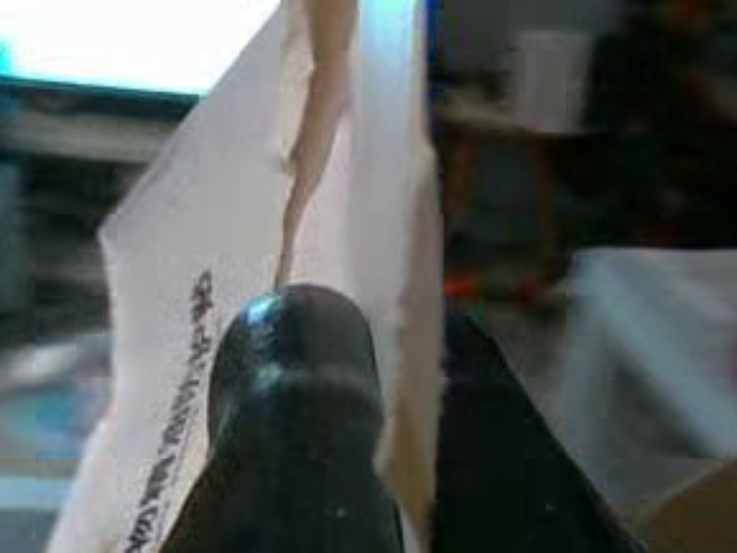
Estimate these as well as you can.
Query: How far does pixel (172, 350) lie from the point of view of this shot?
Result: About 15.4 centimetres from the camera.
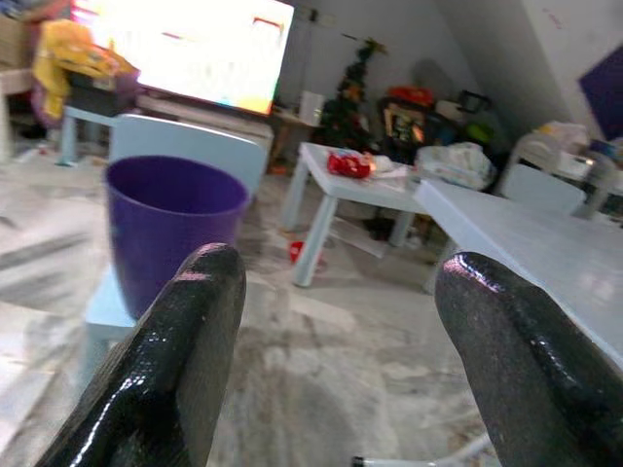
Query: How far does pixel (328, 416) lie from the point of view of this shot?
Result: About 109.6 centimetres from the camera.
